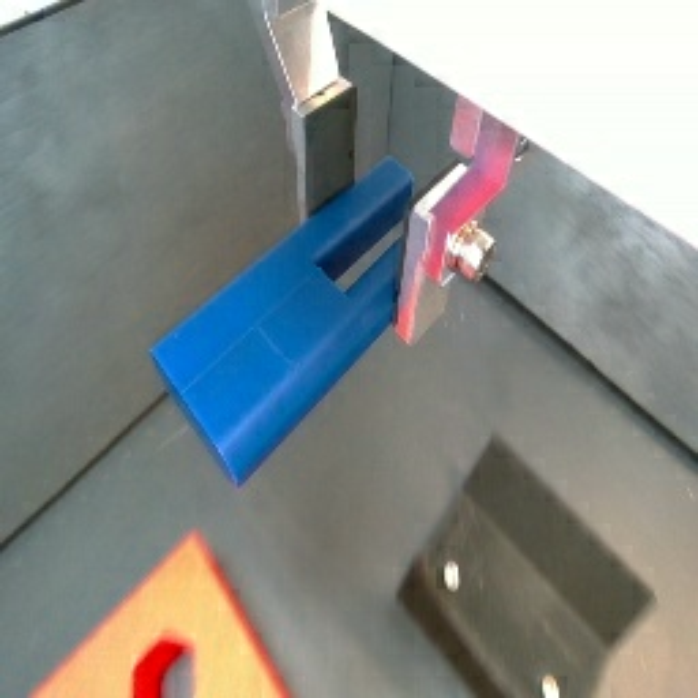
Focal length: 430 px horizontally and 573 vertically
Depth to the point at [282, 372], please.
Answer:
Approximately 119 mm.
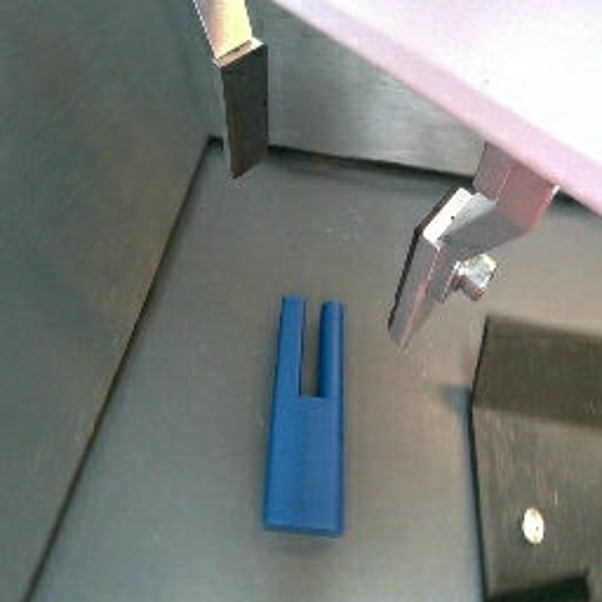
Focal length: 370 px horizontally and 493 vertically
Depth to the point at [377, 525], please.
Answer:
Approximately 186 mm.
